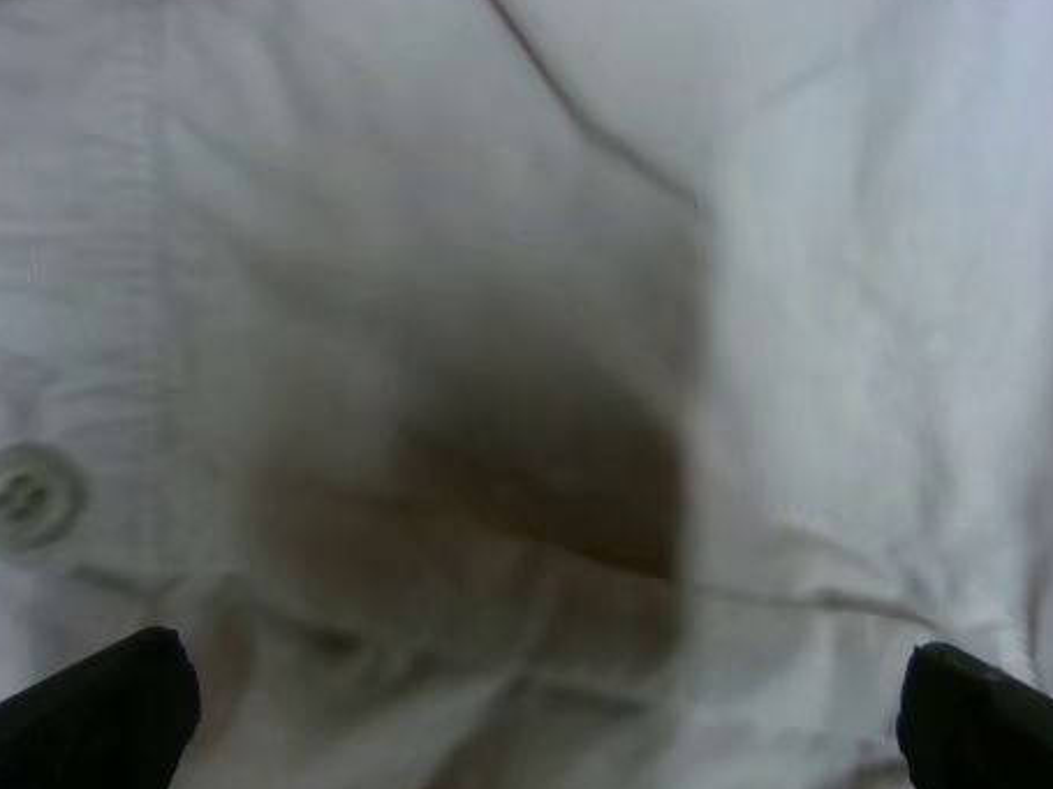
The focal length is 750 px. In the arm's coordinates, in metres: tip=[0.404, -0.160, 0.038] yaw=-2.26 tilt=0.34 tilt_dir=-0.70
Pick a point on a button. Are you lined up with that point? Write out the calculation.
Button: at (24, 493)
Going straight down, the gripper lands at: (542, 560)
Gap right in the image ≈ -0.095 m
Gap up in the image ≈ 0.011 m
Image right, in the arm's axes = (cos(yaw), sin(yaw)) = (cos(-2.26), sin(-2.26)) = (-0.636, -0.772)
Image up, in the arm's axes = (-sin(yaw), cos(yaw)) = (0.772, -0.636)
Move = gap right × image right + gap up × image up = -0.095 × (-0.636, -0.772) + 0.011 × (0.772, -0.636) = (0.069, 0.066) m
New position = tip + move = (0.404, -0.160) + (0.069, 0.066) = (0.473, -0.094) m
Distance to move = √(0.069² + 0.066²) = 0.095 m
Lined up (within 0.02 m)? 0.095 ≥ 0.02, so no
